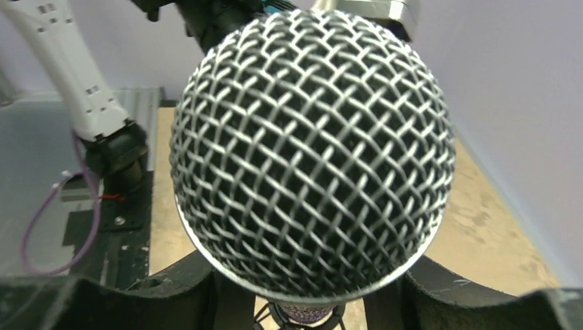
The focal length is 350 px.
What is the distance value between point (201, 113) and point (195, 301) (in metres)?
0.037

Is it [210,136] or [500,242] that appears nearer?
[210,136]

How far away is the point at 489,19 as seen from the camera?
768 millimetres

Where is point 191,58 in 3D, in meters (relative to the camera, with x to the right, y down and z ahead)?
(-0.228, -0.242, 0.817)

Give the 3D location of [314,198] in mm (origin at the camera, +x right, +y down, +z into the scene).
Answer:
(4, 6, 60)

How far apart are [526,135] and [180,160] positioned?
2.632ft

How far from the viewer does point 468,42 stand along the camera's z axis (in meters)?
0.841

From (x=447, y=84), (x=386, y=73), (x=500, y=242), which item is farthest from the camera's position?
(x=447, y=84)

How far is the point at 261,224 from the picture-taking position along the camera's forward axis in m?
0.063

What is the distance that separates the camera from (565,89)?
0.602 m

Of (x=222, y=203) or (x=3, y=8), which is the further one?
(x=3, y=8)

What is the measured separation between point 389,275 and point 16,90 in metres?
0.945

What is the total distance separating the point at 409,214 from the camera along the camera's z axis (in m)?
0.064

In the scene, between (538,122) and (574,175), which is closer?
(574,175)

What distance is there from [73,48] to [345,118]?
0.512 metres

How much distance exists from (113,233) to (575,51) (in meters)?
0.848

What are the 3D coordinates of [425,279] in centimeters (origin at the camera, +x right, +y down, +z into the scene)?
(3.0, 2.6, 7.5)

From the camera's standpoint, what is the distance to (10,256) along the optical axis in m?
0.537

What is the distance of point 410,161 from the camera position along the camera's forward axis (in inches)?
2.41

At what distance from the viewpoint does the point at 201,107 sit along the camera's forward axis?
0.066 meters

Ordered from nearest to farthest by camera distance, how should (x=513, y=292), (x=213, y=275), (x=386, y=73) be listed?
(x=386, y=73) → (x=213, y=275) → (x=513, y=292)

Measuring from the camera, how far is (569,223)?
60.7cm

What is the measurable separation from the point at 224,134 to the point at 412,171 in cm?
3.5
